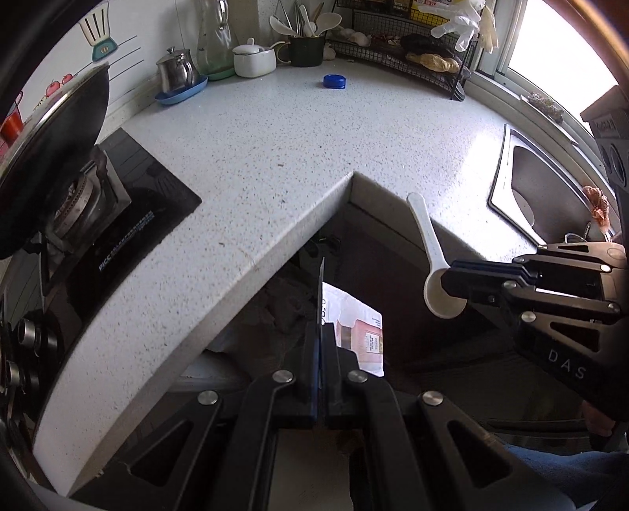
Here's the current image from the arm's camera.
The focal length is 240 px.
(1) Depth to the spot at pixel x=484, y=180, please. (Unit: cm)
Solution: 26.9
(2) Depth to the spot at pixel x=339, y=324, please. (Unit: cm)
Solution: 13.8
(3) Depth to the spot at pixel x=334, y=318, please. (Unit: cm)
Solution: 13.8
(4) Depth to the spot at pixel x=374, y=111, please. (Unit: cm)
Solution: 33.2
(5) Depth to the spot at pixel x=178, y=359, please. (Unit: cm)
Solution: 17.9
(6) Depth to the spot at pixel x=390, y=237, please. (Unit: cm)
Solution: 30.0
